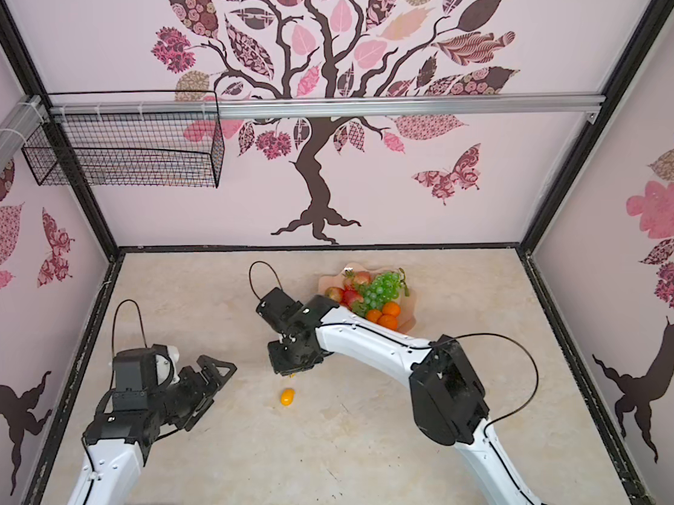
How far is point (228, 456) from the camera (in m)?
0.875
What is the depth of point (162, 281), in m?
1.163
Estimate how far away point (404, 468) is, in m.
0.861
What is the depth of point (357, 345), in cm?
64.8
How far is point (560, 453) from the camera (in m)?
0.883
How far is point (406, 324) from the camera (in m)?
1.030
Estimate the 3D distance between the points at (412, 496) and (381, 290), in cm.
44.1
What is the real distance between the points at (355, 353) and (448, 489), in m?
0.383
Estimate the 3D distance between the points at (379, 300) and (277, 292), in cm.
35.3
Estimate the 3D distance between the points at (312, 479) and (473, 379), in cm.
40.6
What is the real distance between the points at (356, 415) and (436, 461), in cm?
17.8
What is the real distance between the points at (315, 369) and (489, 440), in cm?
44.8
